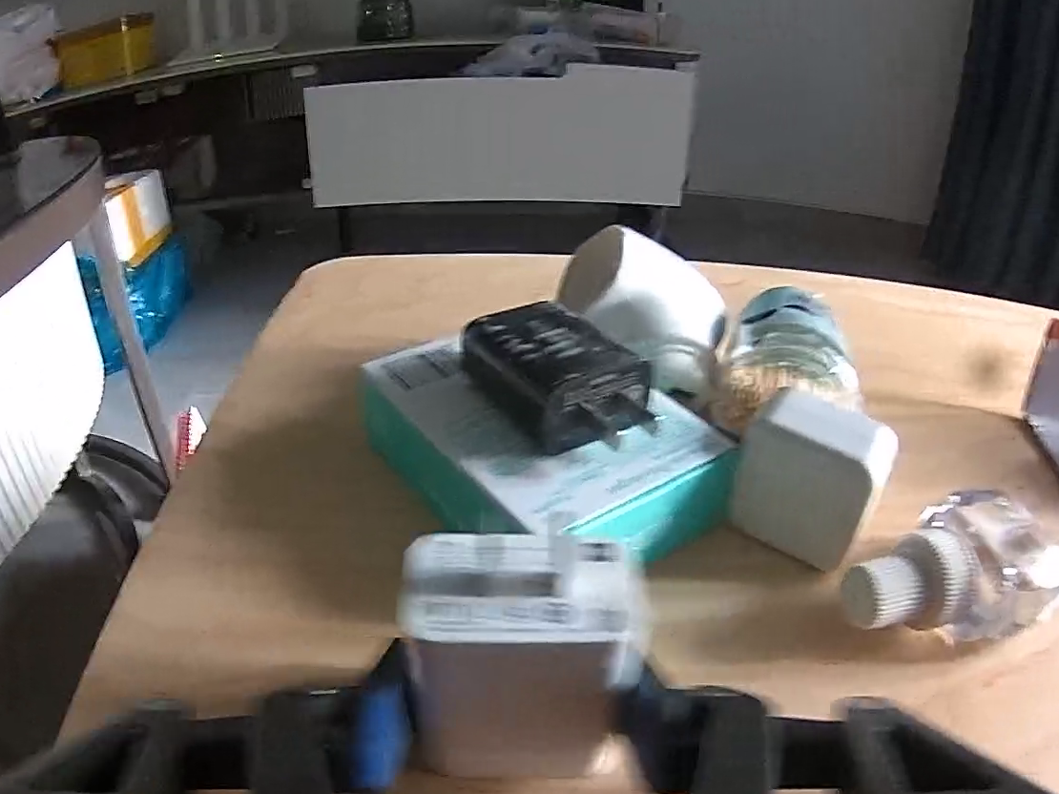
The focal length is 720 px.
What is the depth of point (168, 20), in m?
1.04
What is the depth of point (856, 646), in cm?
16.3
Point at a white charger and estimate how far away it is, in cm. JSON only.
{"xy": [816, 461], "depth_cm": 16.7}
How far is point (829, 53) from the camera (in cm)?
113.0
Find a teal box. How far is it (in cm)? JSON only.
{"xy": [657, 491], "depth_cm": 16.9}
